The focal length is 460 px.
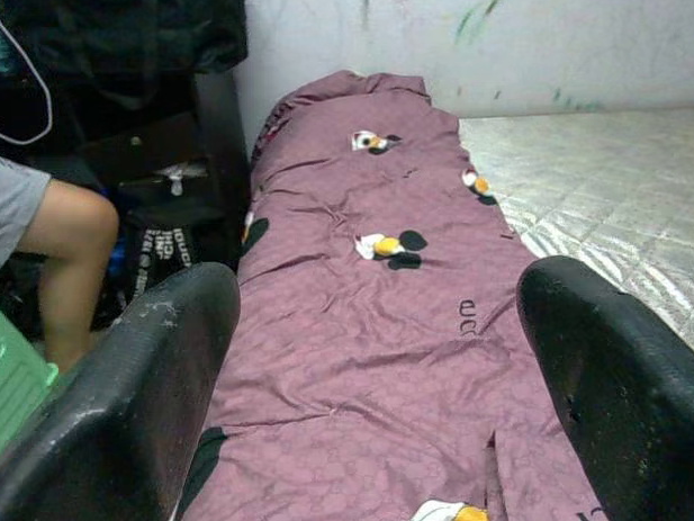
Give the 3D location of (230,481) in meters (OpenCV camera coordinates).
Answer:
(-0.111, 0.209, 0.432)

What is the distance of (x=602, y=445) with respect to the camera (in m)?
0.07

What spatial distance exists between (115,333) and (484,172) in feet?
3.35

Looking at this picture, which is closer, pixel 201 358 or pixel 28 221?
pixel 201 358

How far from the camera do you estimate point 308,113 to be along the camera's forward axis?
1.16 meters

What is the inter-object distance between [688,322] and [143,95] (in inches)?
39.79

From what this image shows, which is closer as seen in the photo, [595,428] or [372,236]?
[595,428]

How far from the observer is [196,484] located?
0.44m

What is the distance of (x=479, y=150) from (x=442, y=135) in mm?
102

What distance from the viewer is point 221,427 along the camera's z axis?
1.598 feet

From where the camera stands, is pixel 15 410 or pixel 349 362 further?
pixel 15 410

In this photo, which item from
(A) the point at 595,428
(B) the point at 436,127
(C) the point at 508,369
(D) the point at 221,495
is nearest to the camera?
(A) the point at 595,428

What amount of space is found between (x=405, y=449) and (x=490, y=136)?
966 mm

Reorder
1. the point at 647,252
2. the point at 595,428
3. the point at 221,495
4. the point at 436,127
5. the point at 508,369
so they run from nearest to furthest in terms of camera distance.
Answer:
the point at 595,428 → the point at 221,495 → the point at 508,369 → the point at 647,252 → the point at 436,127

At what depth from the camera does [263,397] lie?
1.639 feet

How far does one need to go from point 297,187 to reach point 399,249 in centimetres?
27.8

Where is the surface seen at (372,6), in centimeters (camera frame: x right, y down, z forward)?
(6.7, -66.3, 118.4)

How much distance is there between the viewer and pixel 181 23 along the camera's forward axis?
882mm

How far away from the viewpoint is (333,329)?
0.59 m

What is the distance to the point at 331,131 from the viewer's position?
3.612 feet

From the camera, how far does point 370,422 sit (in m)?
0.47

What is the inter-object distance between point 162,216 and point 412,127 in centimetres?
63.0

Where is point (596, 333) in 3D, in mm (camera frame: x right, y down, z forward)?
(39, 12, 71)
